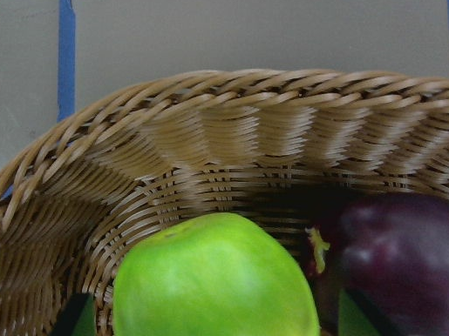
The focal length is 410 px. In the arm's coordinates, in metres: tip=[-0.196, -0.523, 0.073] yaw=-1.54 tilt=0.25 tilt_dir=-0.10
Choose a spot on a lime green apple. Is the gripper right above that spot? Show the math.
Lime green apple: pixel (214, 294)
Spot straight below the gripper: (214, 301)
Gap right in the image ≈ -0.002 m
Gap up in the image ≈ 0.006 m
Image right, in the arm's axes = (cos(yaw), sin(yaw)) = (cos(-1.54), sin(-1.54)) = (0.031, -1.000)
Image up, in the arm's axes = (-sin(yaw), cos(yaw)) = (1.000, 0.031)
Move = gap right × image right + gap up × image up = -0.002 × (0.031, -1.000) + 0.006 × (1.000, 0.031) = (0.006, 0.002) m
Target = tip + move = (-0.196, -0.523) + (0.006, 0.002) = (-0.190, -0.521) m
Distance to move = √(0.006² + 0.002²) = 0.006 m
Lined up (within 0.02 m)? 0.006 < 0.02, so yes
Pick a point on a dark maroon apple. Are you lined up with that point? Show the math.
Dark maroon apple: pixel (409, 251)
Spot straight below the gripper: (214, 301)
Gap right in the image ≈ 0.076 m
Gap up in the image ≈ 0.019 m
Image right, in the arm's axes = (cos(yaw), sin(yaw)) = (cos(-1.54), sin(-1.54)) = (0.031, -1.000)
Image up, in the arm's axes = (-sin(yaw), cos(yaw)) = (1.000, 0.031)
Move = gap right × image right + gap up × image up = 0.076 × (0.031, -1.000) + 0.019 × (1.000, 0.031) = (0.021, -0.075) m
Target = tip + move = (-0.196, -0.523) + (0.021, -0.075) = (-0.175, -0.598) m
Distance to move = √(0.021² + (-0.075)²) = 0.078 m
Lined up (within 0.02 m)? 0.078 ≥ 0.02, so no
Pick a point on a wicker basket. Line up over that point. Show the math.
Wicker basket: pixel (252, 119)
Spot straight below the gripper: (214, 301)
Gap right in the image ≈ 0.020 m
Gap up in the image ≈ 0.075 m
Image right, in the arm's axes = (cos(yaw), sin(yaw)) = (cos(-1.54), sin(-1.54)) = (0.031, -1.000)
Image up, in the arm's axes = (-sin(yaw), cos(yaw)) = (1.000, 0.031)
Move = gap right × image right + gap up × image up = 0.020 × (0.031, -1.000) + 0.075 × (1.000, 0.031) = (0.076, -0.018) m
Target = tip + move = (-0.196, -0.523) + (0.076, -0.018) = (-0.120, -0.541) m
Distance to move = √(0.076² + (-0.018)²) = 0.078 m
Lined up before moving (within 0.02 m)? 0.078 ≥ 0.02, so no
